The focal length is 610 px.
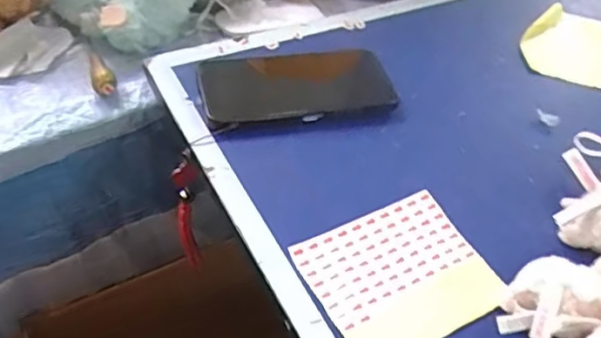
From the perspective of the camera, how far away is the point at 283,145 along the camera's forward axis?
19.15 inches

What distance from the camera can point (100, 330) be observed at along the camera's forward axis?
0.706 metres

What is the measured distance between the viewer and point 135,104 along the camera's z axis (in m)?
0.543

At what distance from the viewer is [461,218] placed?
45.9cm

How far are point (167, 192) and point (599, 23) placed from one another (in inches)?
18.81

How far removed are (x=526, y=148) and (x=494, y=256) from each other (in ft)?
0.383

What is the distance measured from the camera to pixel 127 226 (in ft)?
2.034

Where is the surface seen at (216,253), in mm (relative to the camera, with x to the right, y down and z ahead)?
(-100, 101, 722)

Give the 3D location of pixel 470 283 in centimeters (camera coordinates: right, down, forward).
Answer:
(11.6, 7.8, 41.1)

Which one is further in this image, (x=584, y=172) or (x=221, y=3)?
(x=221, y=3)

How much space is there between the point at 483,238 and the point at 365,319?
4.81 inches

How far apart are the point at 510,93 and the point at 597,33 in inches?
5.78

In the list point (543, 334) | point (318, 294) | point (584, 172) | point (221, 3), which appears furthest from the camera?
point (221, 3)

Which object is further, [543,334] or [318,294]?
[318,294]

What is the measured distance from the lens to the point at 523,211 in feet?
1.521

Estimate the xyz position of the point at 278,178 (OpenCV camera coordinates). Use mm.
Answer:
(-17, 7, 474)

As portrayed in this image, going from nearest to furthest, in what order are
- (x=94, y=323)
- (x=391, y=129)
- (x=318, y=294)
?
(x=318, y=294) → (x=391, y=129) → (x=94, y=323)

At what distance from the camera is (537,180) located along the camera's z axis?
0.483 meters

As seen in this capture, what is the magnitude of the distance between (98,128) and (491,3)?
1.401ft

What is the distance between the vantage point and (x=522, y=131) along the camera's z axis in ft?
1.711

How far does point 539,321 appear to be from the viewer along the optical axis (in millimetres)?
360

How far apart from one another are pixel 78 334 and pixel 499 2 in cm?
59.5

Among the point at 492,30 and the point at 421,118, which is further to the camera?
the point at 492,30
